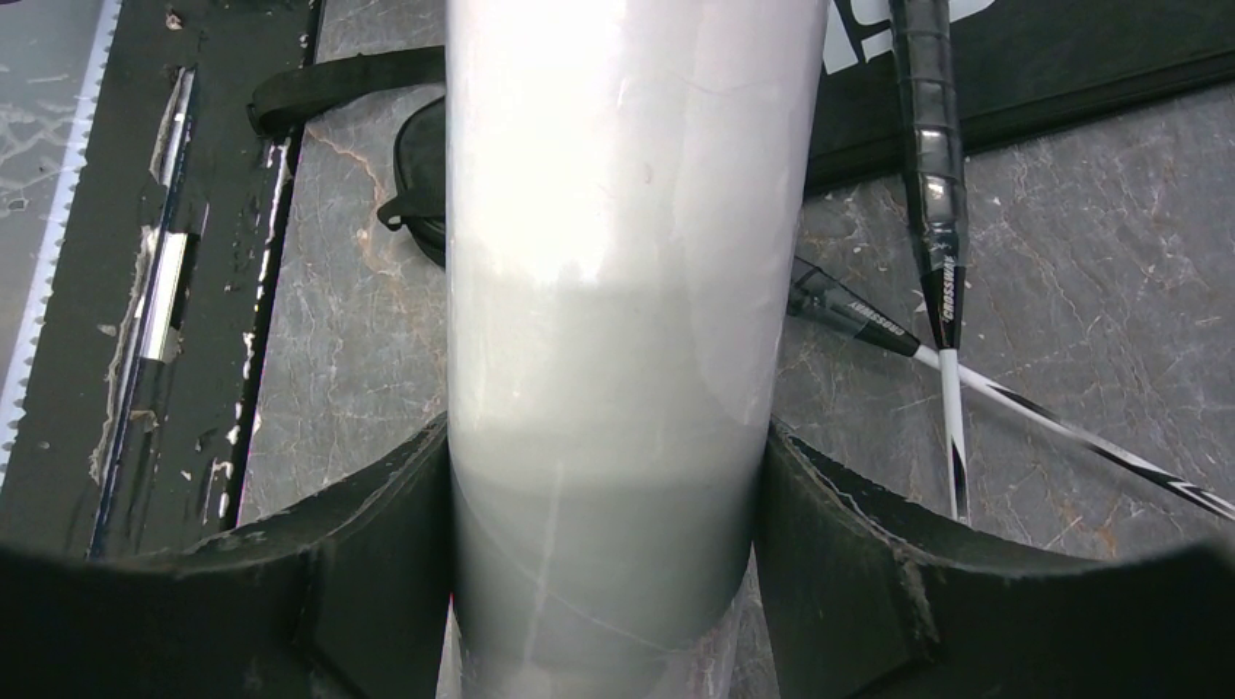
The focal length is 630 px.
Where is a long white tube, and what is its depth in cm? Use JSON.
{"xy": [632, 102], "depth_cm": 8.4}
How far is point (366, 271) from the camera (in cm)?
32.8
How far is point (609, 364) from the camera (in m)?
0.093
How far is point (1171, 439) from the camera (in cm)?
28.8
